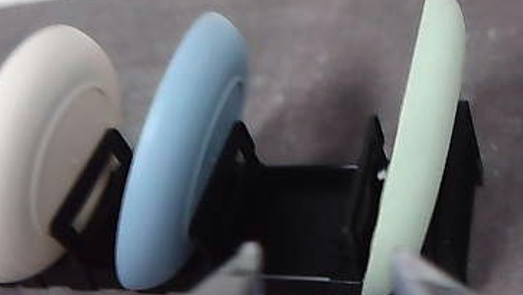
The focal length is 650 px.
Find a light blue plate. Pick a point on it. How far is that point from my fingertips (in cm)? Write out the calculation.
Where the fingertips would meet: at (325, 266), depth ≈ 13.4 cm
Light blue plate: at (197, 106), depth ≈ 38.4 cm
Ahead = object depth - fingertip depth = 38.4 - 13.4 = 25.0 cm
Right of the fingertips ≈ -7.6 cm
Down from the fingertips ≈ -4.6 cm
Total distance = √(ahead² + right² + down²) = √(25.0² + (-7.6)² + (-4.6)²) = 26.5 cm
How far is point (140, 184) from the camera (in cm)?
36.4
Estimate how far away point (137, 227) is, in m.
0.374
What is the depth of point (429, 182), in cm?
32.7
